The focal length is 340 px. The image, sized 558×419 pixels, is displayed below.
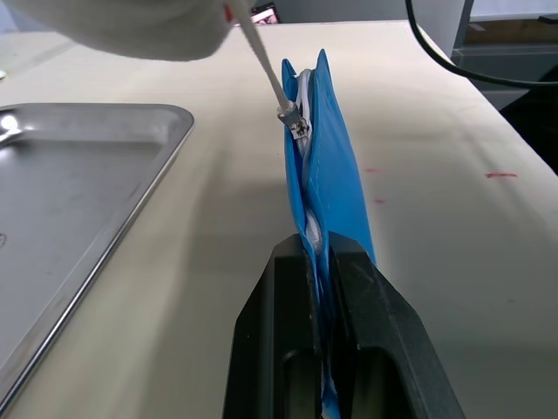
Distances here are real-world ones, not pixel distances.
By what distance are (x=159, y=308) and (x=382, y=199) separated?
0.145 metres

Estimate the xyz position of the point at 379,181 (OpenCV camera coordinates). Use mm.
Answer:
(68, -19, 235)

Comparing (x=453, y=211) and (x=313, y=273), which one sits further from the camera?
(x=453, y=211)

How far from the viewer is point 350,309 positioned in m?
0.064

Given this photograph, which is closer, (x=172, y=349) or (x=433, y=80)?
(x=172, y=349)

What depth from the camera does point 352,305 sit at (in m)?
0.065

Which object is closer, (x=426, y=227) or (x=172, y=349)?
(x=172, y=349)

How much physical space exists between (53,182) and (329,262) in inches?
10.44

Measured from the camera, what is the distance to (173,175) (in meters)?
0.255

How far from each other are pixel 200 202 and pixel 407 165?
149mm

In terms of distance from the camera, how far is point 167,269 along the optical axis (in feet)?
0.603

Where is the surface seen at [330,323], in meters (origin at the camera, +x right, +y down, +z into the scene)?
(0.011, 0.024, 0.071)

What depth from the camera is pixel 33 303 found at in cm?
17.2

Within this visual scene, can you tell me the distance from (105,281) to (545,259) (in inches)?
9.00

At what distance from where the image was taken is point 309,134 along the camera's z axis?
10.5 cm

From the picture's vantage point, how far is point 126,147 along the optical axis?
29.6 cm

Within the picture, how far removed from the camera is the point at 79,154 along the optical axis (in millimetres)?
296
